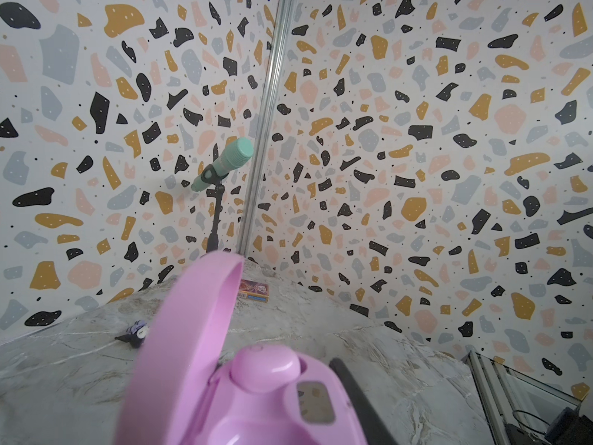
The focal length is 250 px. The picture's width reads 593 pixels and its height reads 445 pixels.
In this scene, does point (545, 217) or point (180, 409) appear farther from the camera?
point (545, 217)

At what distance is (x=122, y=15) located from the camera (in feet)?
1.284

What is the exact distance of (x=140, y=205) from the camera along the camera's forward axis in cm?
50.7

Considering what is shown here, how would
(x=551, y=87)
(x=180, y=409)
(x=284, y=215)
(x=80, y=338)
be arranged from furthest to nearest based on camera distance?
(x=284, y=215)
(x=551, y=87)
(x=80, y=338)
(x=180, y=409)

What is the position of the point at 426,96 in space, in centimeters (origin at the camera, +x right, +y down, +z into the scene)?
(32.2, -29.4, 67.5)

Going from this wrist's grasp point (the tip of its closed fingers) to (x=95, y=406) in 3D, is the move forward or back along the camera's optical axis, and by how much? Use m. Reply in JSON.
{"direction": "forward", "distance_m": 0.203}

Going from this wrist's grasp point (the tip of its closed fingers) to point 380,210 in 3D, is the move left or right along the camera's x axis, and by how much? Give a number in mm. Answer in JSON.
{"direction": "right", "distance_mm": 245}

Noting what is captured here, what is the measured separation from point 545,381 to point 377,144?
681mm

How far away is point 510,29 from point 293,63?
1.649 feet

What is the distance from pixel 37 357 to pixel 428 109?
0.918 m

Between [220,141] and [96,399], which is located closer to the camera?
[96,399]

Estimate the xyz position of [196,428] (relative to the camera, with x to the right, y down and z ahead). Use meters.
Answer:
(-0.025, 0.047, 0.057)

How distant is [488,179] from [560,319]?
339mm

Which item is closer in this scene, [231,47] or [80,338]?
[80,338]

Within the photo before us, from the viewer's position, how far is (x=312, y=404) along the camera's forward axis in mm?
63

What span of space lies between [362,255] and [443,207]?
0.238m

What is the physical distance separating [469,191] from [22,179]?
0.883m

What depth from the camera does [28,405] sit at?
0.272 metres

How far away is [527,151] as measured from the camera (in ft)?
2.005

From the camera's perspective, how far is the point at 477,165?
64.9cm

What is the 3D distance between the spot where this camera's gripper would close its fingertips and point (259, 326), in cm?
47.5

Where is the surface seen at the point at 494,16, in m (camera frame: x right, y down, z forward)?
(0.431, -0.422, 0.613)

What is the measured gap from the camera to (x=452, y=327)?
0.700 m

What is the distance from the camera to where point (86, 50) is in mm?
359

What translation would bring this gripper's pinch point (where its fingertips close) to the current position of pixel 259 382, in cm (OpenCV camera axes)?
(-0.1, -1.3, -2.3)

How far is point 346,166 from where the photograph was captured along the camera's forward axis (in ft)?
2.500

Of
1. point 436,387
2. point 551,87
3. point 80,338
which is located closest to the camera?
point 80,338
